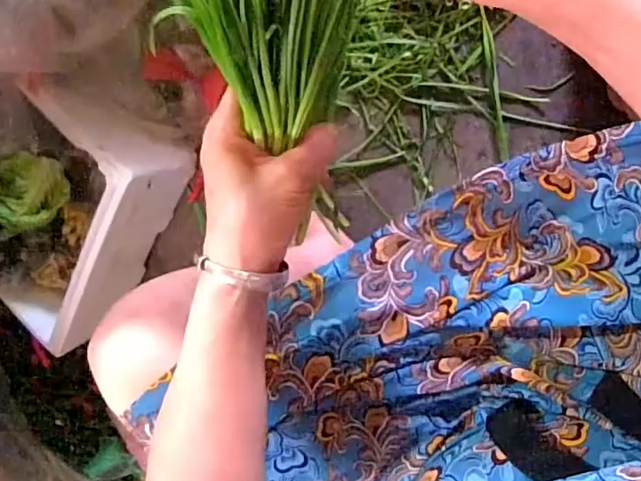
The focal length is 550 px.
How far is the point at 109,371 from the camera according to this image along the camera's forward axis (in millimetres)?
392

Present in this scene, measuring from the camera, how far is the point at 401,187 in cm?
76.7

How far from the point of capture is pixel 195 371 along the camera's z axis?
1.094 ft

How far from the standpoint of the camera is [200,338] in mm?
328

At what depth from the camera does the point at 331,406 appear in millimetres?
416

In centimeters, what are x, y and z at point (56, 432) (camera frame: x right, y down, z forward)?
(-57.2, 44.2, 105.3)

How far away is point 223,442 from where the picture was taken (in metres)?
0.336

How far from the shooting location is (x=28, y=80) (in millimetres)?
692

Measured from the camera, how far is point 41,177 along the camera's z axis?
2.415 ft

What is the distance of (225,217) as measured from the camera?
30.9cm
